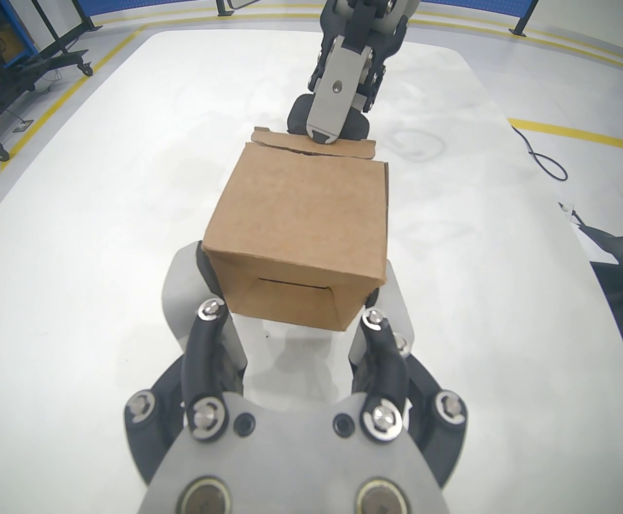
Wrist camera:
Q1. What's the depth to the white table seen at (97, 194)? I need it in centimetres.
A1. 22.1

Q2. What's the z-distance of the point at (183, 27) from the camera? I need it in centimetres.
A2. 202.4

Q3. How much further from the lens than the point at (113, 282) is the point at (390, 72)? I need it in centimetres.
A3. 17.0

Q4. If I'm looking through this camera, how far away is the point at (530, 180)? I need it in centimetres.
A4. 24.2

